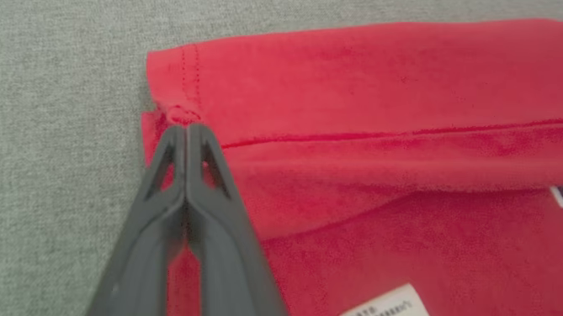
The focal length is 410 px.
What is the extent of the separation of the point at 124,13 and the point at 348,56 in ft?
0.326

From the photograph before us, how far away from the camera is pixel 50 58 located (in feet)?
0.491

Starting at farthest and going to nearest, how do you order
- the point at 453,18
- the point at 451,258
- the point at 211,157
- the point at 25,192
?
the point at 453,18 → the point at 451,258 → the point at 25,192 → the point at 211,157

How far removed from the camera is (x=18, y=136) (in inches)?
5.11

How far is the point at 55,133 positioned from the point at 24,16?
6.9 centimetres

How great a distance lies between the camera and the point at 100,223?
124 millimetres

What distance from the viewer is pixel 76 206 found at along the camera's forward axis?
4.90 inches

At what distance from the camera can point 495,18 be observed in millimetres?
228

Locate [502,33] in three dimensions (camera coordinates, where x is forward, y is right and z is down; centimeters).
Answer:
(19.1, 9.1, -5.3)

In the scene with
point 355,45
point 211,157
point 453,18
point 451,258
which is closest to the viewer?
point 211,157

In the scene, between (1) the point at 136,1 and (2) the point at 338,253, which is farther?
(1) the point at 136,1

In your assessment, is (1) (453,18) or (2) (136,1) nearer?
(2) (136,1)

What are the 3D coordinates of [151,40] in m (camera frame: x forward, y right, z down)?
(0.167, -0.055, -0.051)

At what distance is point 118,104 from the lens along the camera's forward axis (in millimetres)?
147

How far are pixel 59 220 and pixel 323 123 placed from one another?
0.318 feet

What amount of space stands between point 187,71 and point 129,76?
2.5 centimetres

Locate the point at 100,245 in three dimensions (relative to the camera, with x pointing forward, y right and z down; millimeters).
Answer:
(121, -56, 28)

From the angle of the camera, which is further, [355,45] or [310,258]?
[355,45]

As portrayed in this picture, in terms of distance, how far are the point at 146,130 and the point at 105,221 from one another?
36mm

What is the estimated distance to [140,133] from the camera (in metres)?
0.142

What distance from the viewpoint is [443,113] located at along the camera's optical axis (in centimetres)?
16.7

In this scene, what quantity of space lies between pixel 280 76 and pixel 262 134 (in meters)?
0.029

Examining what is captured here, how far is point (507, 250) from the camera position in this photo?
16.0 centimetres
